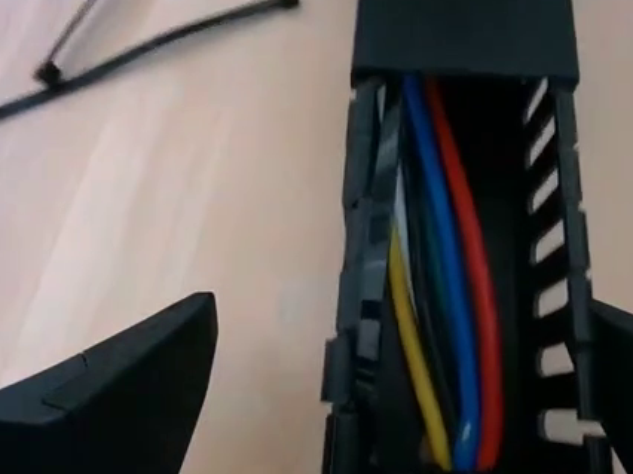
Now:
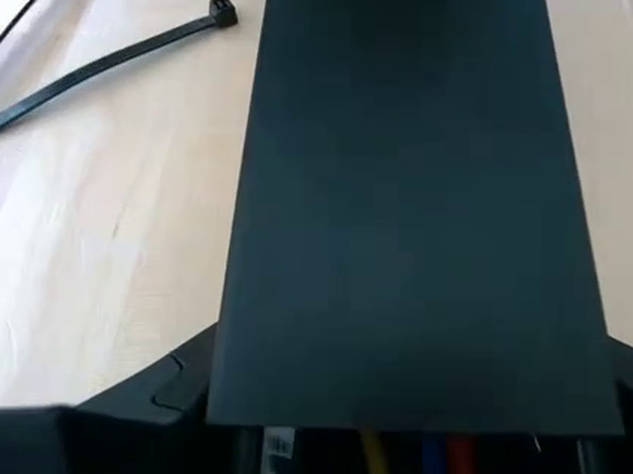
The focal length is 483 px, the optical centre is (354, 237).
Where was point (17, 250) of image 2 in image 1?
[106, 187]
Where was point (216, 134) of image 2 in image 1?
[277, 105]
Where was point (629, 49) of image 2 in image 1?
out of view
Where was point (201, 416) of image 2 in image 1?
on the gripper
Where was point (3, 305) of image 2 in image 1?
[96, 232]
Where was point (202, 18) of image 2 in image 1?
out of view
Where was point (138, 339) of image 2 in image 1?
[208, 269]
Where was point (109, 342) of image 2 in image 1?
[184, 270]
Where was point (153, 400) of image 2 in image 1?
on the gripper
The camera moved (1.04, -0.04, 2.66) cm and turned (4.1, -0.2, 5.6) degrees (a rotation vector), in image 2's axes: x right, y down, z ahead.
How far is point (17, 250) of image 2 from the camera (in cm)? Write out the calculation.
Match in image 1: (106, 187)
Lens distortion: small
With the camera's turn undone = (106, 187) rotated by (-4.1, 0.2, -5.6) degrees = (107, 246)
Shift in x = 107 - 17 = 90 px
Pixels from centre = 107 - 354 = -247 px
Depth = (focal length × move right - pixels from centre × move ahead) / shift = (483 × 1.04 - (-247) × 2.66) / 90 = (502.32 - (-657.02)) / 90 = 1159.34 / 90 = 12.9 cm
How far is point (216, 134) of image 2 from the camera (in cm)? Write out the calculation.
Match in image 1: (277, 105)
Lens distortion: small
With the camera's turn undone = (277, 105) rotated by (-4.1, 0.2, -5.6) degrees = (269, 149)
Shift in x = 269 - 216 = 53 px
Pixels from centre = 269 - 354 = -85 px
Depth = (focal length × move right - pixels from centre × move ahead) / shift = (483 × 1.04 - (-85) × 2.66) / 53 = (502.32 - (-226.1)) / 53 = 728.42 / 53 = 13.7 cm
